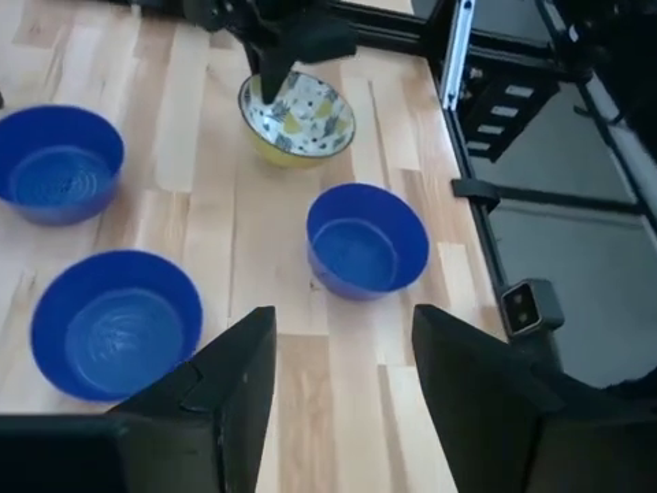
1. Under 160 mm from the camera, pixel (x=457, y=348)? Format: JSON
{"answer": true}
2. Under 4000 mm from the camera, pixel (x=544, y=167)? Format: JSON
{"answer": true}
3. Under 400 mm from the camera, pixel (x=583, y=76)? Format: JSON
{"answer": false}
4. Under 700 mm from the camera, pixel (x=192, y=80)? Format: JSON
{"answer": true}
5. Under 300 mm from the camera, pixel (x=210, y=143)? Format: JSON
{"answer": false}
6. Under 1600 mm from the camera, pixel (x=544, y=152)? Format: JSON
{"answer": false}
